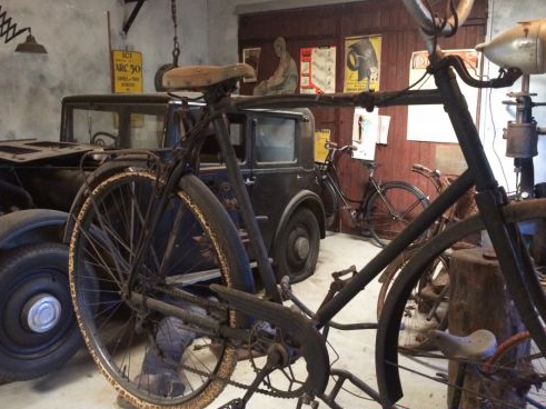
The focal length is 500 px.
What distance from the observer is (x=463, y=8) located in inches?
47.6

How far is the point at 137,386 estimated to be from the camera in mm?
1889

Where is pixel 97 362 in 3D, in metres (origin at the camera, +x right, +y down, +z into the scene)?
(-0.69, 0.62, 1.99)

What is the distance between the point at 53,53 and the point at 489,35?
4006 millimetres

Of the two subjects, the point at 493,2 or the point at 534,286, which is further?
the point at 493,2

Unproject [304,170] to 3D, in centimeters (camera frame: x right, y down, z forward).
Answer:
(25, -27, 393)

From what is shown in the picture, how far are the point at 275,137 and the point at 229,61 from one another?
298cm

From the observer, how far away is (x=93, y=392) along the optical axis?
7.66ft

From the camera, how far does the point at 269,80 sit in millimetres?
5838

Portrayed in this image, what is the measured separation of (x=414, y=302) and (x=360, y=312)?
0.39 metres

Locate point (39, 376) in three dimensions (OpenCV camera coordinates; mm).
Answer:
(-1081, 794, 2347)

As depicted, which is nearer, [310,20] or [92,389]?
[92,389]

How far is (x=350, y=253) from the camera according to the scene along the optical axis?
15.4 ft

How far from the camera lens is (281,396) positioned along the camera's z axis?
58.5 inches

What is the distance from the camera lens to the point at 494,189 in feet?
3.76

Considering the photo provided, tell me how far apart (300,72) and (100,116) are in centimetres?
292

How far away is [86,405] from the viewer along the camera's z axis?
2.23m

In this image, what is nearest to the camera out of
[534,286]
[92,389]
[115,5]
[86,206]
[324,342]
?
[534,286]

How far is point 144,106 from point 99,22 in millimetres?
2662

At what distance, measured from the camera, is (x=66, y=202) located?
114 inches

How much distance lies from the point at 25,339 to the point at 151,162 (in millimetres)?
1197

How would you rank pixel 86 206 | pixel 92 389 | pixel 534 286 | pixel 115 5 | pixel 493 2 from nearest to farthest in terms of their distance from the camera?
pixel 534 286 → pixel 86 206 → pixel 92 389 → pixel 493 2 → pixel 115 5
